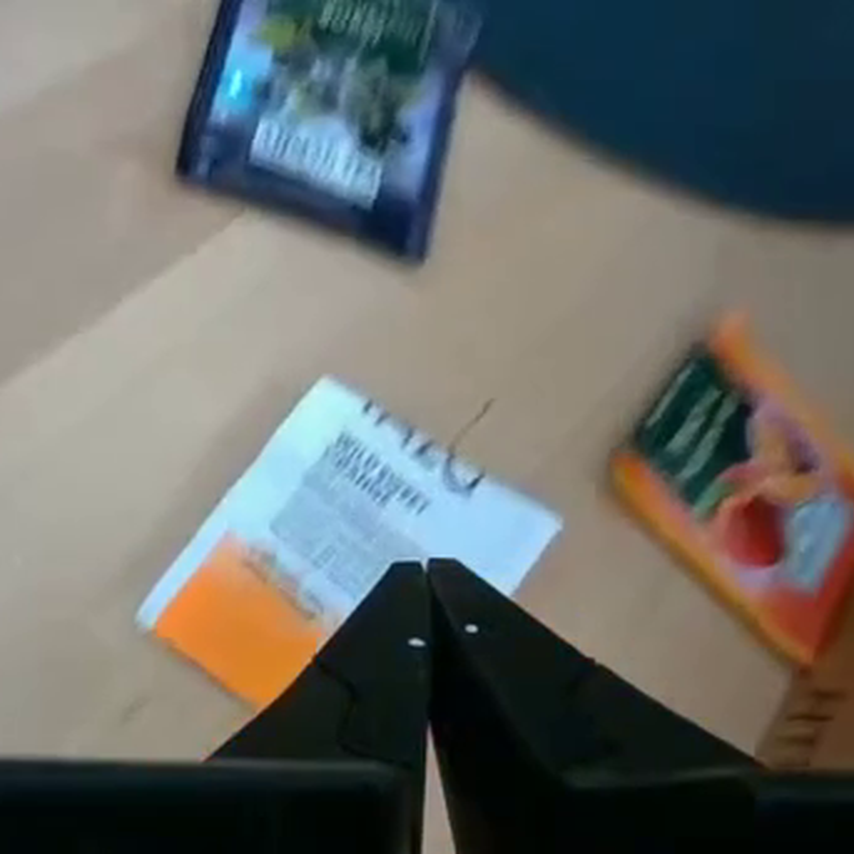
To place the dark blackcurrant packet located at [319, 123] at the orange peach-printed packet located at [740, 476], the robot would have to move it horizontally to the right in the image.
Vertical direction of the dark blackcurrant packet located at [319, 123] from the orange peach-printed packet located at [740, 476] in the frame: up
